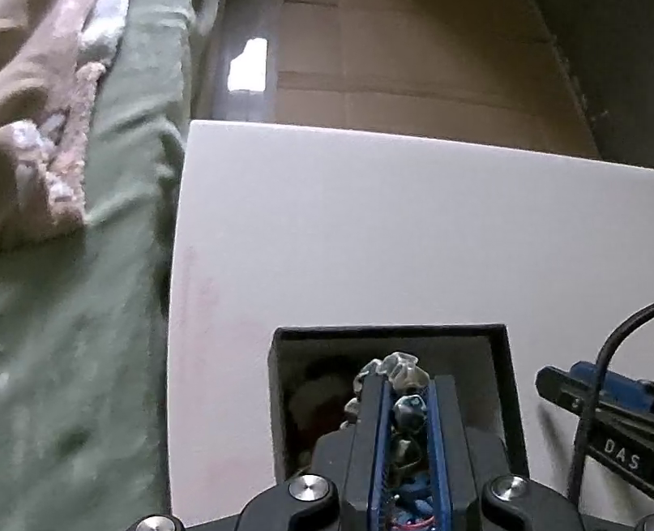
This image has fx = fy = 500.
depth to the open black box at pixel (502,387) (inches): 8.5
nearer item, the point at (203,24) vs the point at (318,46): point at (203,24)
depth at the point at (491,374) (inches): 8.7
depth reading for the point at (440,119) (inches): 36.7
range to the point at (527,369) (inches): 10.8
